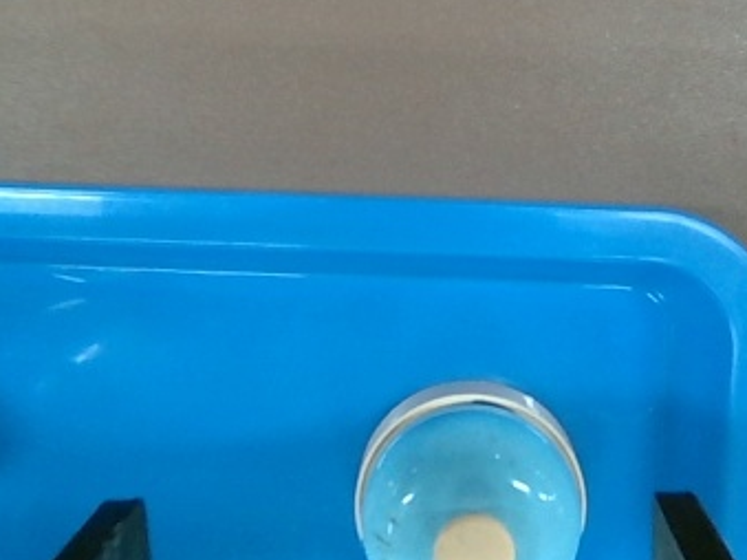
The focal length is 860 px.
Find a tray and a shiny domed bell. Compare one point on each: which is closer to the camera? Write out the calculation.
Tray: at (234, 307), depth ≈ 24.5 cm
Shiny domed bell: at (472, 510), depth ≈ 20.9 cm
Comparison: 20.9 < 24.5
Closer: shiny domed bell
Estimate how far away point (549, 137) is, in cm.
24.5
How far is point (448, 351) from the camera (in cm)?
24.6
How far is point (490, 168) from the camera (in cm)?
24.6
